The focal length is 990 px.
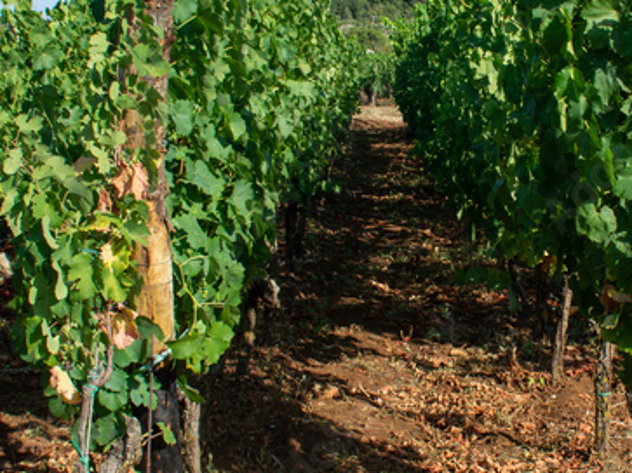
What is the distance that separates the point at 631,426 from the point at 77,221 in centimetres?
418

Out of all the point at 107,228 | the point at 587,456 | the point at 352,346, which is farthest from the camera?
the point at 352,346

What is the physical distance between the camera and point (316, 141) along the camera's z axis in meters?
11.6

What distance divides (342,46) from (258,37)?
13.4 metres

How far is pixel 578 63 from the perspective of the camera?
162 inches

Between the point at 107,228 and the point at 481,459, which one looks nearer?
the point at 107,228

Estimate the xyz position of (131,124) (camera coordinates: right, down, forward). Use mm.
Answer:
(-725, -456, 4083)

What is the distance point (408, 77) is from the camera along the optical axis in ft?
75.2

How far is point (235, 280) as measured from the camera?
4.84 m

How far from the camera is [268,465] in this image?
6.16 meters

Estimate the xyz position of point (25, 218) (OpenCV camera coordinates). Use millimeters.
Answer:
(-1092, -77, 3969)

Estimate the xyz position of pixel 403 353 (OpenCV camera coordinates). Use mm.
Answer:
(761, 996, 8472)

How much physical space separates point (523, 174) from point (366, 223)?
9.47 metres

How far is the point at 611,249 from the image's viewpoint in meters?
4.19

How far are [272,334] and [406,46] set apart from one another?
18.2m

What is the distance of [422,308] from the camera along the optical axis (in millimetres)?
9858

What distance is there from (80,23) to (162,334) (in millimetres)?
1502

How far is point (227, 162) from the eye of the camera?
494 cm

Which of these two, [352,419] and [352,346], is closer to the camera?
[352,419]

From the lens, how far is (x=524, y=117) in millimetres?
4567

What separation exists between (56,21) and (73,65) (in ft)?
19.5

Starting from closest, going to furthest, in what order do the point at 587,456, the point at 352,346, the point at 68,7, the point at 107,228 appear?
the point at 107,228
the point at 587,456
the point at 352,346
the point at 68,7
